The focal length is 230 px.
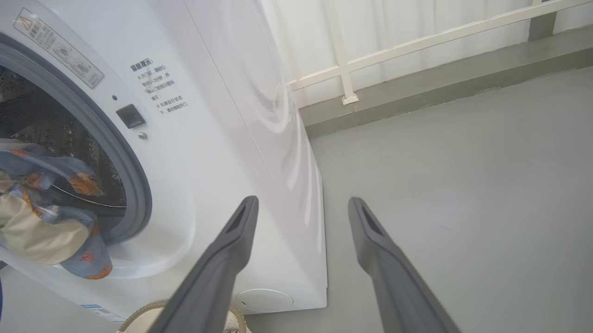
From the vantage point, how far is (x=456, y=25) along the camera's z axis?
0.924 metres

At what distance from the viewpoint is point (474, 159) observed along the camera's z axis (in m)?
0.655

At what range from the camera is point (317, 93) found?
119.2 cm

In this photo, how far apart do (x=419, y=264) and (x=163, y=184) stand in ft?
1.654

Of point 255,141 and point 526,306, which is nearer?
point 255,141

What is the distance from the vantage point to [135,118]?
0.239 metres

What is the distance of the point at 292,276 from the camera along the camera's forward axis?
38.2 centimetres

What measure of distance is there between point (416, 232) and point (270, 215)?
416 millimetres

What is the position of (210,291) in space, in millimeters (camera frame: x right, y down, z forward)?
(-24, 30, 63)

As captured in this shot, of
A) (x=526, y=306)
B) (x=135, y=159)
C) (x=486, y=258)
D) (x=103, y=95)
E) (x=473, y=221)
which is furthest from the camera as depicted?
(x=473, y=221)

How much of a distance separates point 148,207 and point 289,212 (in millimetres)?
205

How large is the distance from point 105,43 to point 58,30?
0.061m

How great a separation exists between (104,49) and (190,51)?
0.226ft

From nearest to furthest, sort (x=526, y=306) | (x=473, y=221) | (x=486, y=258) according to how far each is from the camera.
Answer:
(x=526, y=306) → (x=486, y=258) → (x=473, y=221)

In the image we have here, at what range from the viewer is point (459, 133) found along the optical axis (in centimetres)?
76.4

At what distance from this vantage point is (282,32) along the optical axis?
102.8cm

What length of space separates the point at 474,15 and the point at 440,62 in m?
0.230

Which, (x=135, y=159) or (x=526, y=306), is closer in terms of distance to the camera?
(x=135, y=159)

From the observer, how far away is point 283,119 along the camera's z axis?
1.498 ft

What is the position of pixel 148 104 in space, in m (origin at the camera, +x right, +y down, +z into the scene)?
(-0.137, -0.074, 0.209)

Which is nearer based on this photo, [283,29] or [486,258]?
[486,258]

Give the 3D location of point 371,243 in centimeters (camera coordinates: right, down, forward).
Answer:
(2.7, 2.1, 8.0)

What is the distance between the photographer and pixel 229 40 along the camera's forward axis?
10.85 inches
